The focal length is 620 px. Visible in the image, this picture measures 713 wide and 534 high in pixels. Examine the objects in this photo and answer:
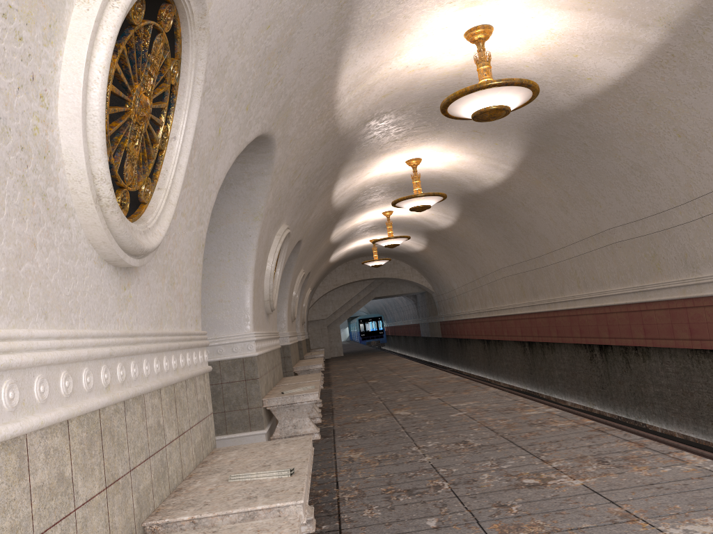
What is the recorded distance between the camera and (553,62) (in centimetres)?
708

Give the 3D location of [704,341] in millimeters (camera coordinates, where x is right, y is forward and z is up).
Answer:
(4487, 7950, -964)

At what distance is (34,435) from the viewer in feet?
5.20

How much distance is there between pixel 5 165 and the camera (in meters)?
1.53

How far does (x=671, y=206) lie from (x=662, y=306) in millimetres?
1620

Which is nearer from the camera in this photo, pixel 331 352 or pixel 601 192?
pixel 601 192

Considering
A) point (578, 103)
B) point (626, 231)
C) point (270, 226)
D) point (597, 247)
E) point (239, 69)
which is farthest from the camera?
point (597, 247)

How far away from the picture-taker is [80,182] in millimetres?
1899

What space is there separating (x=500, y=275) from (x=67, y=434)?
1508 centimetres

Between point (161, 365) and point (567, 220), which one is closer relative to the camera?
point (161, 365)

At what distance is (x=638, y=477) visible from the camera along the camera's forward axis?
12.5ft

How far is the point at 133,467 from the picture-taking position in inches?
90.6

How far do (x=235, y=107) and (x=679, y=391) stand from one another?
7834 mm

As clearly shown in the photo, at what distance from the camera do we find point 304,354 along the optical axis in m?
19.4

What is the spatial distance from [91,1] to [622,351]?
10.3m

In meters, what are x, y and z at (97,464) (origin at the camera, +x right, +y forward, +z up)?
(-0.83, 1.97, -0.63)

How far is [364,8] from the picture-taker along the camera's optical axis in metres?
4.91

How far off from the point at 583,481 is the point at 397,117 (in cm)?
580

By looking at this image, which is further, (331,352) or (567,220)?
(331,352)

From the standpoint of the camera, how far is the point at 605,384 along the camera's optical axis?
11.2 m

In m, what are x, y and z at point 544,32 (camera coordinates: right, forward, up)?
(1.96, 6.46, 2.46)

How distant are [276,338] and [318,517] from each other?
577cm

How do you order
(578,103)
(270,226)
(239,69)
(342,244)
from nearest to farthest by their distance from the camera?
(239,69), (270,226), (578,103), (342,244)
